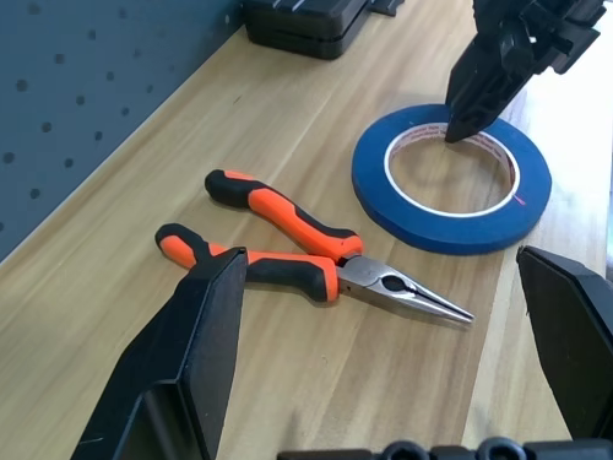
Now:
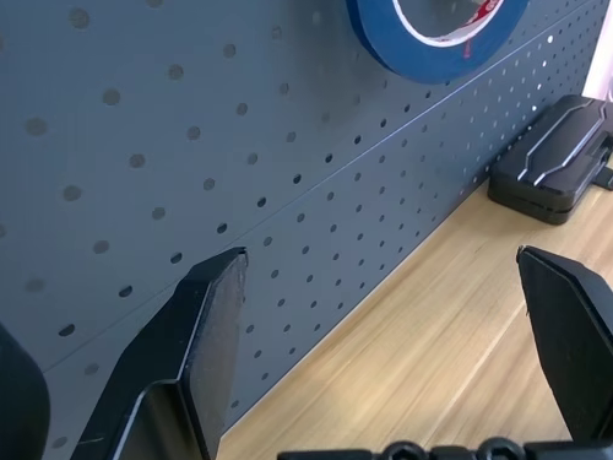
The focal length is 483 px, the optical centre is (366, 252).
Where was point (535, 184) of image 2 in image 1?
[294, 9]
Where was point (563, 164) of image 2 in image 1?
out of view
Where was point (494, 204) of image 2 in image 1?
[257, 47]
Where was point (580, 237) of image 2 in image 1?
[360, 68]
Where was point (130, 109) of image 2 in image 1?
out of view
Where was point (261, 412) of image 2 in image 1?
out of view
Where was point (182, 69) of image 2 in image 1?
out of view
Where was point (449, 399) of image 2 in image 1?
hidden
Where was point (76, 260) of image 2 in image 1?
out of view
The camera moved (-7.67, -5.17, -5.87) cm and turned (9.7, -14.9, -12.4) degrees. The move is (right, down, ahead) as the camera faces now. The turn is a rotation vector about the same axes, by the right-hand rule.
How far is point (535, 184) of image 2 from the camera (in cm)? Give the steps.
In image 1: (294, 9)
Lens distortion: small
Without the rotation = (294, 9) rotated by (-9.7, 14.9, 12.4) degrees = (463, 107)
Disparity in y = 107 − 184 = -77 px
Pixels from centre = 107 − 252 = -145 px
Depth = (focal length × move down − pixels from centre × move ahead) / disparity = (483 × (-5.17) − (-145) × (-5.87)) / (-77) = (-2497.11 − 851.15) / (-77) = -3348.26 / (-77) = 43.5 cm
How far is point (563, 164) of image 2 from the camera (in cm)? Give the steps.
In image 1: out of view, so can't triangulate
Depth ≈ 44.7 cm
